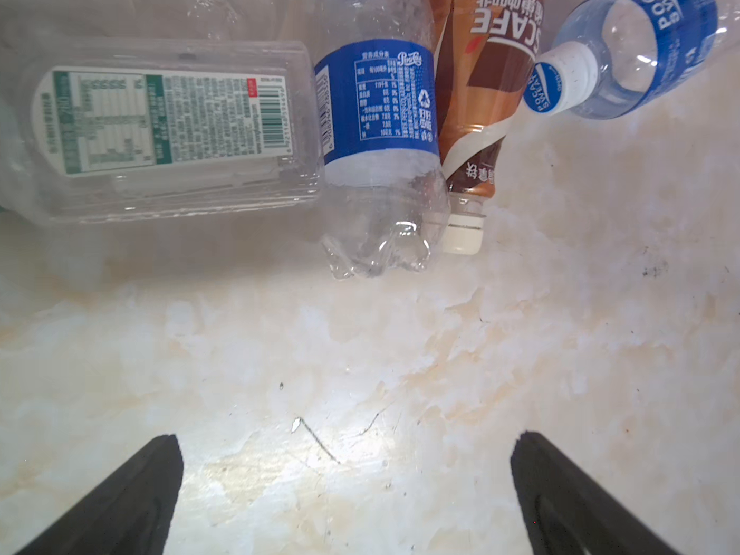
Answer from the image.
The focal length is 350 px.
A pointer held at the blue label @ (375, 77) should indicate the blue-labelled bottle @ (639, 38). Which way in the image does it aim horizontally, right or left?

Right.

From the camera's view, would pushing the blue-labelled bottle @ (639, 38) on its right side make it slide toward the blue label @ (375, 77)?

Yes.

